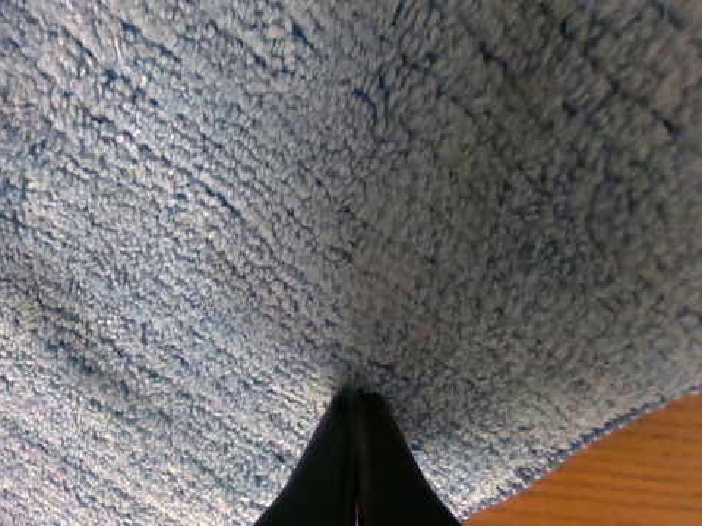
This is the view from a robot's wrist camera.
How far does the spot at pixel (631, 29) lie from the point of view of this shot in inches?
Approx. 2.4 inches
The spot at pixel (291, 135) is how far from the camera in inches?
Approx. 2.8 inches
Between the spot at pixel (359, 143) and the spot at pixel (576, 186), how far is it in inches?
Approx. 1.3 inches
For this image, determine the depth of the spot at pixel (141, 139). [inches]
Approx. 3.0 inches
